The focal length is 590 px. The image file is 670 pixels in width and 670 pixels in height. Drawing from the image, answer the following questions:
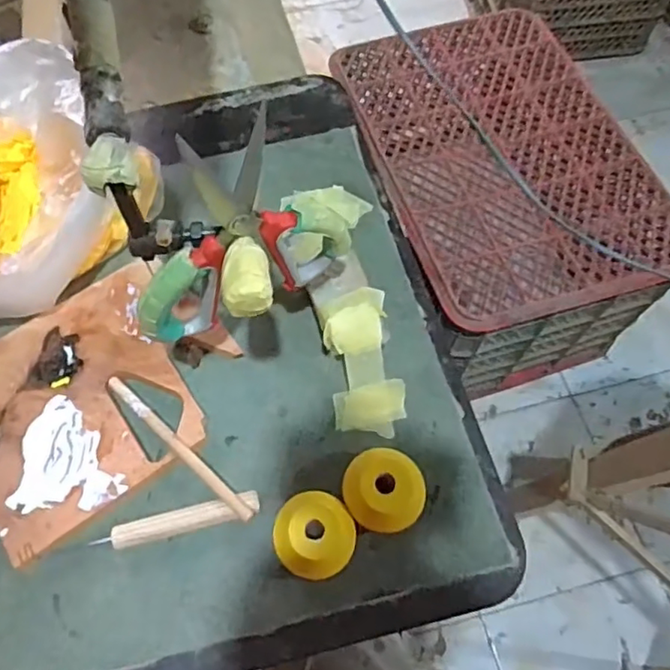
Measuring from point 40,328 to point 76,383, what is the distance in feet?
0.175

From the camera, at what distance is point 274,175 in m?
0.500

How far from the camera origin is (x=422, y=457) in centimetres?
39.3

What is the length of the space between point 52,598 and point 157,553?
0.218 ft

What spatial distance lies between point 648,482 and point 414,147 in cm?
59.6

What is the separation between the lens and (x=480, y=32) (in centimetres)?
107.2

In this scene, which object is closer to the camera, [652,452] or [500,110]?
[652,452]

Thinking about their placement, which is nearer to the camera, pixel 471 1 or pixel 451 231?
pixel 451 231

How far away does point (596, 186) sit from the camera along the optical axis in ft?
3.101

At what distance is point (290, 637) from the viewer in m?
0.353

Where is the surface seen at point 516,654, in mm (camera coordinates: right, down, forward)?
(275, 487, 945)

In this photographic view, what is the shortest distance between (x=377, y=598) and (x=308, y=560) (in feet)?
0.175

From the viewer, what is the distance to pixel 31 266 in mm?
375

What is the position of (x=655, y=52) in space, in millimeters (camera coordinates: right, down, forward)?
(804, -714, 1511)

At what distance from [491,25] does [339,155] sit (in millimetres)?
761

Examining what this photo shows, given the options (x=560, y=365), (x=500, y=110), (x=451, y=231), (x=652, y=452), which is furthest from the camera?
(x=560, y=365)

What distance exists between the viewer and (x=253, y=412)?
0.408 m

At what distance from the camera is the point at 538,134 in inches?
39.01

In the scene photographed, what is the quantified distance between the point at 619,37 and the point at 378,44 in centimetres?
77.3

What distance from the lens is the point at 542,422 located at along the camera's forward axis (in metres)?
1.097

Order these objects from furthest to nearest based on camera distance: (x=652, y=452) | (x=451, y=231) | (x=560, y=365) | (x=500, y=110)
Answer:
(x=560, y=365) → (x=500, y=110) → (x=451, y=231) → (x=652, y=452)

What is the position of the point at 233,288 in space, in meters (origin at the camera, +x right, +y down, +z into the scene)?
(-0.046, -0.021, 0.264)
